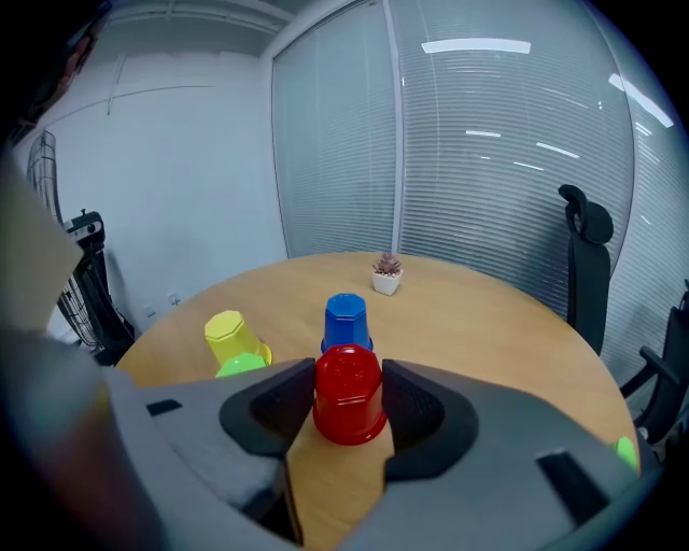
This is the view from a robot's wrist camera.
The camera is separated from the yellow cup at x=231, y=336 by 150 mm.
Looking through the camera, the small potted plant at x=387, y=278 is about 325 mm away.
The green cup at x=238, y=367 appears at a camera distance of 112 mm.
